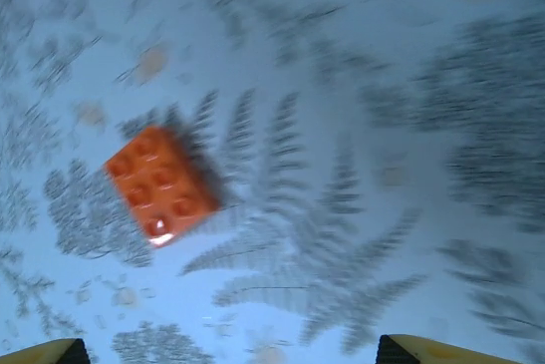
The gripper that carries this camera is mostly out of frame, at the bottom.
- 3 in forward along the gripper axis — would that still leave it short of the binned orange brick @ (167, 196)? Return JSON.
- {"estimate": true}
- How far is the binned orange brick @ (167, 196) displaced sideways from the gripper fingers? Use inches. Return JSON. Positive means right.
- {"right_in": -1.1}
